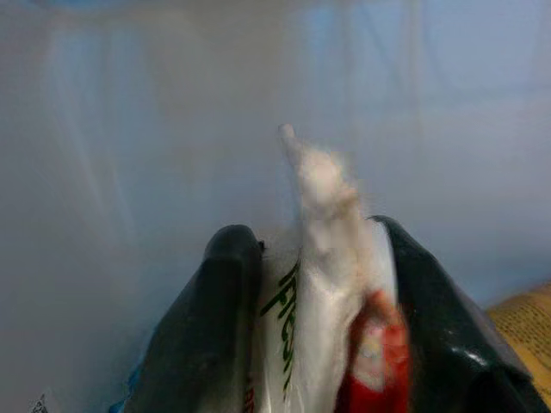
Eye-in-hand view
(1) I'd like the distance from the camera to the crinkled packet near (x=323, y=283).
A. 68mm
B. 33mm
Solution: A
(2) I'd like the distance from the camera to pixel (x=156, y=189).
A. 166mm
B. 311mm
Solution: A
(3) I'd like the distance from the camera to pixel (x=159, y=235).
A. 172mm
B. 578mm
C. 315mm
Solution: A
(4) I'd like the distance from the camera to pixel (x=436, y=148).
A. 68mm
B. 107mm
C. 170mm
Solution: C
